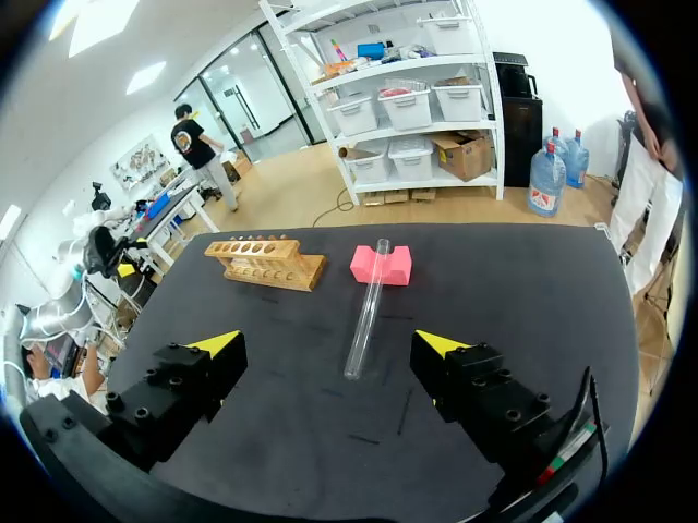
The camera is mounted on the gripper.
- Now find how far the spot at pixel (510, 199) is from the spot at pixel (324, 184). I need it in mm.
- My estimate is 1774mm.
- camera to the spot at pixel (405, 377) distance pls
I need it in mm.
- Depth: 229mm.
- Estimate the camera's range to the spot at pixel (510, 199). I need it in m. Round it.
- I'd say 1.25m.
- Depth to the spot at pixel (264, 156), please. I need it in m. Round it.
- Somewhere near 4.12m.
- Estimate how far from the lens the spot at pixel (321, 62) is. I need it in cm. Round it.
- I'd estimate 132cm.
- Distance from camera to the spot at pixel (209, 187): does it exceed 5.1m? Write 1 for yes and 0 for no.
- 0
